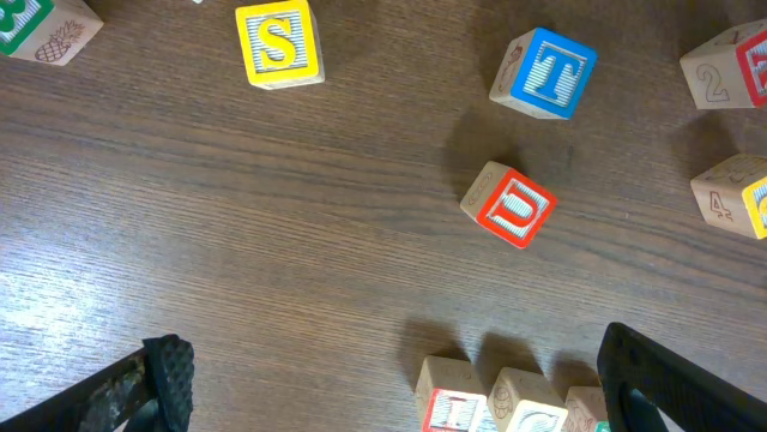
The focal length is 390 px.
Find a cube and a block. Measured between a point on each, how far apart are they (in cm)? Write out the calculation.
Cube: pixel (276, 24), depth ~ 15.9 cm
Block: pixel (547, 66), depth ~ 16.8 cm
Offset in the image plane ~ 11.6 cm
Depth offset = 16.8 - 15.9 = 0.9 cm
Total distance = sqrt(offset in the image plane**2 + depth offset**2) = sqrt(11.6**2 + 0.9**2) = 11.6 cm
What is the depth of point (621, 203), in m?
0.217
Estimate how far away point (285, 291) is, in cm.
22.1
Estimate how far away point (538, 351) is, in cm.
23.8
